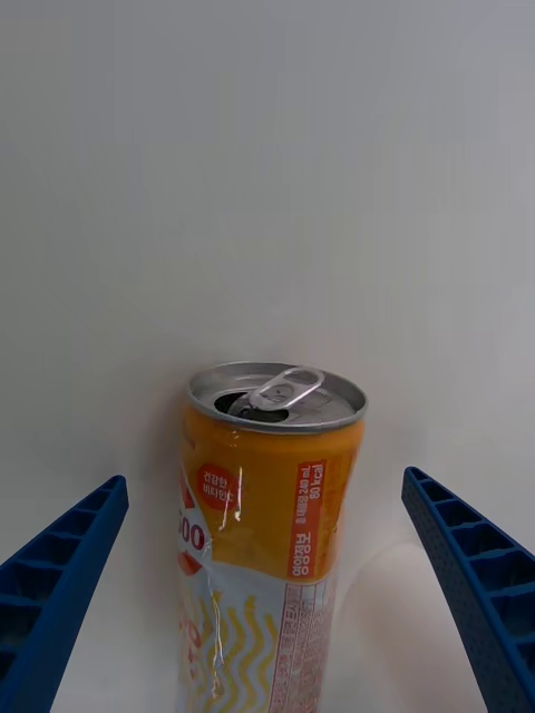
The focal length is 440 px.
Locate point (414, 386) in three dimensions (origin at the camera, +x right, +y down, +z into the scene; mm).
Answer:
(63, 12, 185)

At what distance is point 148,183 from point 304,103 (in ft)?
0.183

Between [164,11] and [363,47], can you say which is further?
[363,47]

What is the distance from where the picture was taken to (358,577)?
0.201 m

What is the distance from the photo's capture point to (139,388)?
0.458 feet

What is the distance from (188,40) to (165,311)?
0.249 ft

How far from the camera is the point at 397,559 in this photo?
200mm

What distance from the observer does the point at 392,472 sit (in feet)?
0.635

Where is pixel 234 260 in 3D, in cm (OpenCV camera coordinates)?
(-1.0, -3.1, 14.1)

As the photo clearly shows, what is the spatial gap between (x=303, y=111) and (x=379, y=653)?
0.681 feet

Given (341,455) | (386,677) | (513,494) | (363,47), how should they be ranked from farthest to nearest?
1. (513,494)
2. (386,677)
3. (363,47)
4. (341,455)

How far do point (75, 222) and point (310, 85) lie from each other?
0.083 meters

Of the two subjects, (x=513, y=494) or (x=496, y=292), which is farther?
(x=513, y=494)

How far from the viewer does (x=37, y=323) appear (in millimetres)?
123

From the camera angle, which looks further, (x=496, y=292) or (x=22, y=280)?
(x=496, y=292)

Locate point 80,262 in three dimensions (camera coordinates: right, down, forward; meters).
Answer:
(-0.053, -0.027, 0.124)

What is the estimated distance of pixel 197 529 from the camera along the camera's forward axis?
0.390 ft

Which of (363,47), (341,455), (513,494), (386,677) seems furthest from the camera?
(513,494)

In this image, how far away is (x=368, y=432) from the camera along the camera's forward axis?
18.2 centimetres

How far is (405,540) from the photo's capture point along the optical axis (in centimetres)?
20.9

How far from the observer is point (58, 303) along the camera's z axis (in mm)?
124

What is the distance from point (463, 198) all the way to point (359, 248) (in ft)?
0.165

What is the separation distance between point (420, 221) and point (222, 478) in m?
0.120
